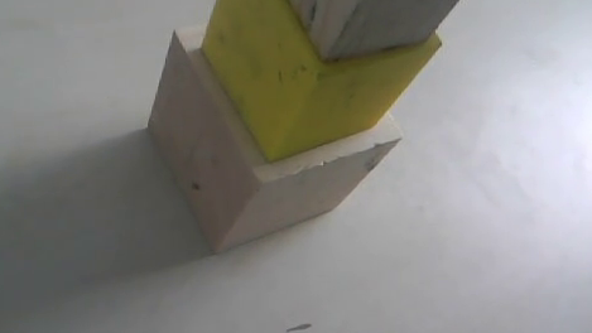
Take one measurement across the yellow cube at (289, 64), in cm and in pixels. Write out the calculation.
Actual span ~ 8.1 cm
Opposite edges: (208, 25), (385, 112)
Apparent span = sqrt((385 - 208)**2 + (112 - 25)**2) = 197 px
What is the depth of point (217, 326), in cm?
30.0
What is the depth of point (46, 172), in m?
0.29
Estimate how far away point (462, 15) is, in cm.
48.3
